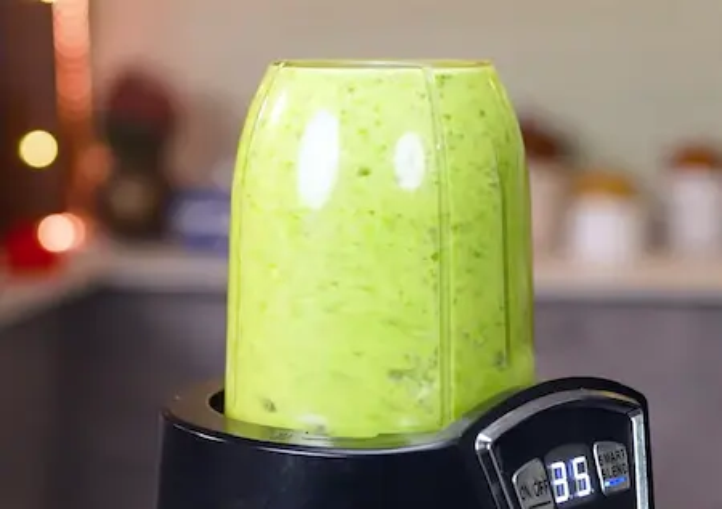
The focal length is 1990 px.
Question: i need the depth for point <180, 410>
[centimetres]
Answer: ~69.5cm

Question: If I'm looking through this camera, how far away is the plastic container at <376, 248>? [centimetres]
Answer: ~65.6cm

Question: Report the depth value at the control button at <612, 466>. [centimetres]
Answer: ~68.6cm

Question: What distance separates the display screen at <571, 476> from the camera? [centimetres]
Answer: ~67.4cm

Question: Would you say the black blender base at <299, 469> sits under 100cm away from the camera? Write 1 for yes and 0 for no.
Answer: 1

